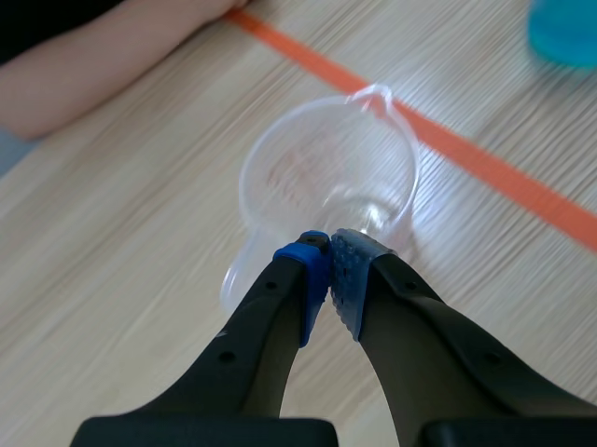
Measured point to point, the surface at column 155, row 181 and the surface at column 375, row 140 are 210 mm apart.
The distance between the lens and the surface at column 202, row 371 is 61 mm.
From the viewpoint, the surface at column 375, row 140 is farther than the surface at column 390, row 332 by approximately 196 mm.
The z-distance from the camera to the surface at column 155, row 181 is 352 mm.
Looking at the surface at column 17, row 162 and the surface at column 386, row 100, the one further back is the surface at column 17, row 162.
